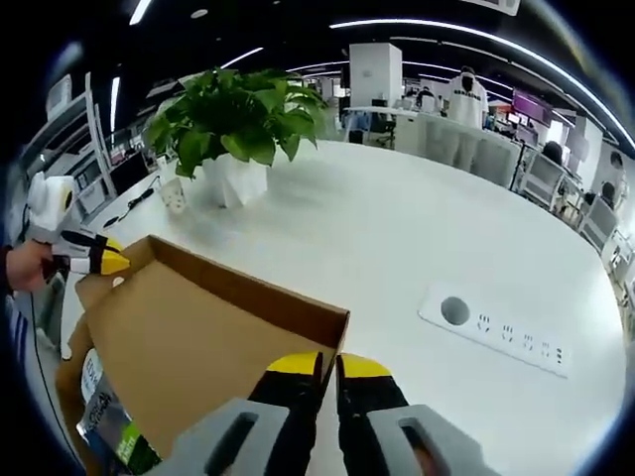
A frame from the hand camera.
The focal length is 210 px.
Compute the depth of the spot at pixel (333, 112) in camera coordinates. (Unit: cm) Answer in JSON. -> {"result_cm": 442.9}
Depth ordering question: the spot at pixel (378, 278) in front of the spot at pixel (203, 203) relative to the camera? Answer in JSON. -> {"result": true}
how far is it the spot at pixel (405, 258) to the spot at pixel (180, 343)
(Unit: cm) Answer in JSON. -> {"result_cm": 29.9}
How far are the spot at pixel (155, 230) and the spot at pixel (414, 368) from each other (cm)? Answer in JSON. -> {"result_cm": 59.0}
What distance is the spot at pixel (180, 343) from the camera at (cm)? Answer in JSON. -> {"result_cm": 14.9}
Is the spot at pixel (155, 230) more than 80 cm from where the picture was taken? Answer in JSON. -> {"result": false}
Which has the larger distance to the camera, the spot at pixel (414, 368) or the spot at pixel (405, 258)? Answer in JSON. -> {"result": "spot at pixel (405, 258)"}
Calculate the distance from the spot at pixel (333, 112) to the spot at pixel (203, 203). (Unit: cm) Answer in JSON. -> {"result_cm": 532.1}
